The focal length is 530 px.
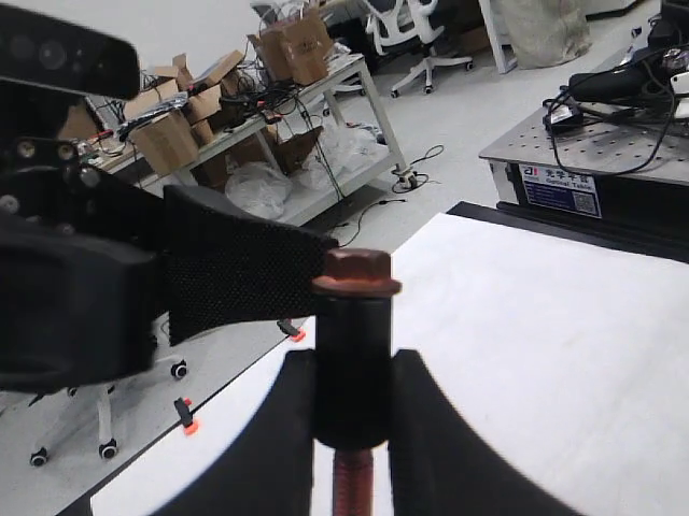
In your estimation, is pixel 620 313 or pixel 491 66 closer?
pixel 620 313

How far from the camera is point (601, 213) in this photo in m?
0.626

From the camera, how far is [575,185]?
2.081 feet

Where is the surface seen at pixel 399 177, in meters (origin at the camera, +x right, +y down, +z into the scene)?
(0.194, -0.229, 2.130)

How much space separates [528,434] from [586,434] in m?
0.043

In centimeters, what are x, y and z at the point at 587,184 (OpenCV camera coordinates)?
(27.3, -5.8, 61.7)

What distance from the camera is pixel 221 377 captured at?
161.2 cm

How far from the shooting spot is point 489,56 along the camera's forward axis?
2.983 metres

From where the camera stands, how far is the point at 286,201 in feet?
6.953

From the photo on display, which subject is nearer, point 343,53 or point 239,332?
point 239,332

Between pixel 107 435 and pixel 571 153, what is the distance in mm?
1484

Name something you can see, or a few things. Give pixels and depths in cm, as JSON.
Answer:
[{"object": "bolt", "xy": [355, 274], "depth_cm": 11.2}, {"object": "dull black tubular sleeve", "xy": [352, 376], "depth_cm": 10.9}]

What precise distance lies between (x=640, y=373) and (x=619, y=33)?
2.618 metres

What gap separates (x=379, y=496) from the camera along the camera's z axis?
432 mm

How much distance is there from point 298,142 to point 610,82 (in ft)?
5.634

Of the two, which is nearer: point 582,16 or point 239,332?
point 239,332

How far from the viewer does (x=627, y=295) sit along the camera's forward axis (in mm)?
492

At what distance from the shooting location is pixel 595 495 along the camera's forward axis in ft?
1.199
